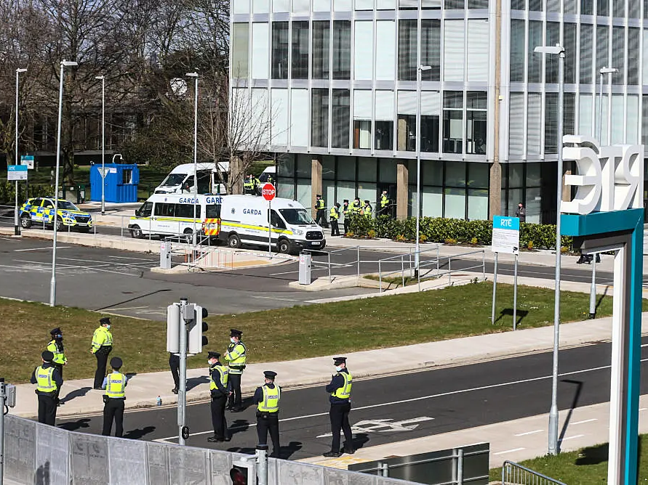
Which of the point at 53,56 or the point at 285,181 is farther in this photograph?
the point at 53,56

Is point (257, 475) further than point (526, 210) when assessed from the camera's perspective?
No

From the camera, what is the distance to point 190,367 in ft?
91.7

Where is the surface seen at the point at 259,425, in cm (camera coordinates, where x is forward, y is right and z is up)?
(2000, -110, -313)

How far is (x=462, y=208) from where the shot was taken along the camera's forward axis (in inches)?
2264

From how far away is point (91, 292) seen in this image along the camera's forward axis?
39.5 metres

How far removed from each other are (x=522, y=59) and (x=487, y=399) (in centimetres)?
3322

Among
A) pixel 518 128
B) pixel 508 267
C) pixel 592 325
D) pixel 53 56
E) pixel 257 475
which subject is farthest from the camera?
pixel 53 56

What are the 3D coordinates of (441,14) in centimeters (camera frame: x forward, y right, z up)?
(5631, 561, 1093)

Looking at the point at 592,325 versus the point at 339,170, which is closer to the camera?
the point at 592,325

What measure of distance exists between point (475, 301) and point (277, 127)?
90.6ft

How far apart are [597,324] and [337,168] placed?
28902mm

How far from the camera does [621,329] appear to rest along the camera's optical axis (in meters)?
17.4

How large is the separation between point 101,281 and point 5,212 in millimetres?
29362

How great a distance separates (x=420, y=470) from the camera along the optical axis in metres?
15.7

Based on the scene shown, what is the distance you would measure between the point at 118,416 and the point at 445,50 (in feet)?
128

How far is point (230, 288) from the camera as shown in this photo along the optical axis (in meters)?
41.1

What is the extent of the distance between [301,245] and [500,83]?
42.6 ft

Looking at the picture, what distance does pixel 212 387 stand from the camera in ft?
69.1

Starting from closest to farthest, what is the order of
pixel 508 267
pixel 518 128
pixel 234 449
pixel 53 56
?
pixel 234 449 → pixel 508 267 → pixel 518 128 → pixel 53 56

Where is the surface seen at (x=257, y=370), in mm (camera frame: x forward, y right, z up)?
(27509, -1568, -3007)

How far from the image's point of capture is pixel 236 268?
1831 inches

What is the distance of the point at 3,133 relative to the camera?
7734cm
